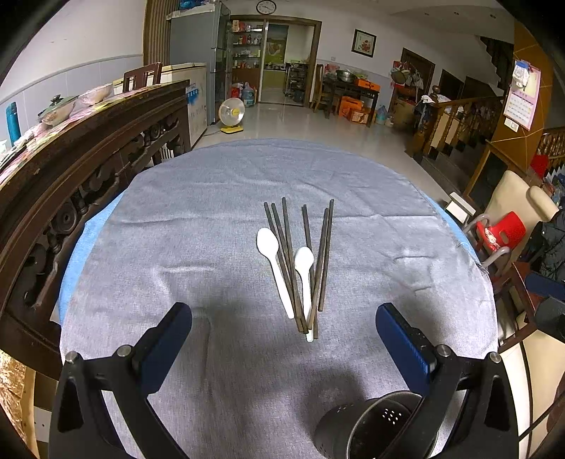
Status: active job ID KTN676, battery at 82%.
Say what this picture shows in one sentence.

Two robot grippers reach over a table with a grey cloth, where white spoons and dark chopsticks lie near a dark container.

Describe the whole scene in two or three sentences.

A table covered with a grey cloth holds two white spoons, several dark chopsticks and a dark cylindrical container, with black and blue gripper jaws in the foreground. A carved dark wood counter stands on the left, and a cream chair with something red on it is on the right. Behind the table, a tiled floor leads to a grey refrigerator, a doorway and a staircase.

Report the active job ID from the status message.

The active job ID is KTN676.

How far away from the viewer does the spot at pixel (416, 161) sit? Round it.

242 centimetres

need distance the point at (231, 115) to the round table at (198, 219)
Round it.

237 centimetres

